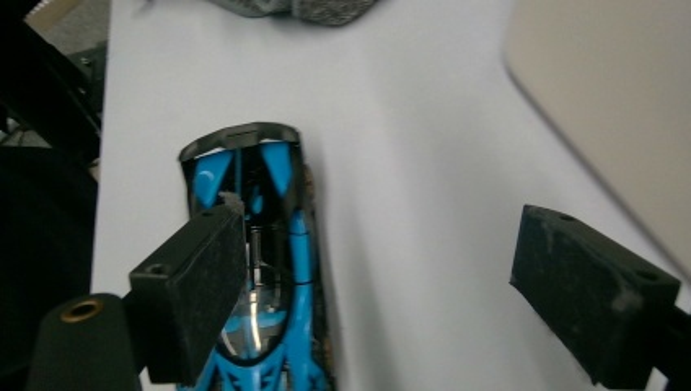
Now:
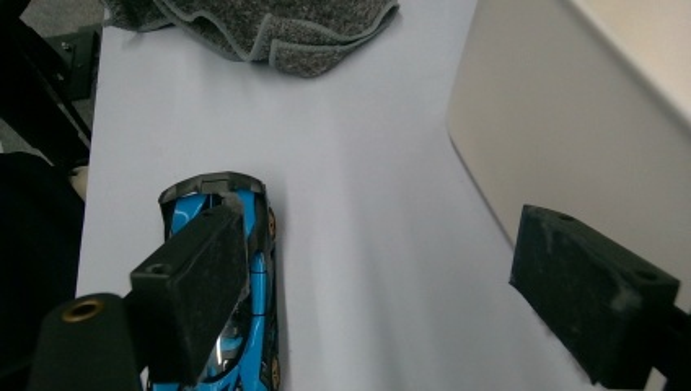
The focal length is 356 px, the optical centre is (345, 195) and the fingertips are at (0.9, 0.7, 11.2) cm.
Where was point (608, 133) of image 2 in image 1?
out of view
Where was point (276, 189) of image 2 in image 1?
[311, 142]
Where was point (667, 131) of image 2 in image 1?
out of view
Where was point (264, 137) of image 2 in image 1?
[293, 92]
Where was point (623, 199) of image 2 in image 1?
out of view
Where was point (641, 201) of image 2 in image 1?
out of view
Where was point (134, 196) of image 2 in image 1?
[149, 166]
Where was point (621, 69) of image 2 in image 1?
out of view
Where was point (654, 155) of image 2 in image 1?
out of view
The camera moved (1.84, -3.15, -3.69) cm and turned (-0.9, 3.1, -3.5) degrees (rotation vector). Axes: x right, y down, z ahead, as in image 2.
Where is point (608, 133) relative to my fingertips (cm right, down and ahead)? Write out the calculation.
In image 1: out of view, so can't triangulate
Depth ≈ 13.1 cm
Right of the camera = (x − centre x) × depth ÷ focal length = (608 − 345) × 13.1 ÷ 356 = 9.7 cm
Down from the camera = (y − centre y) × depth ÷ focal length = (133 − 195) × 13.1 ÷ 356 = -2.3 cm
From the fingertips = (right, down, depth) − fingertips = (9.7, -2.3, 13.1) − (0.9, 0.7, 11.2) = (8.8, -3.0, 1.9) cm
Between the fingers? no
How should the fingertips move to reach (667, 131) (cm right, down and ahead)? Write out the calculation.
In image 1: out of view, so can't triangulate
Depth ≈ 11.0 cm
Right of the camera ≈ 10.1 cm
Down from the camera ≈ -2.0 cm
From the fingertips = (right, down, depth) − fingertips = (10.1, -2.0, 11.0) − (0.9, 0.7, 11.2) = (9.2, -2.7, -0.2) cm
Between the fingers? no
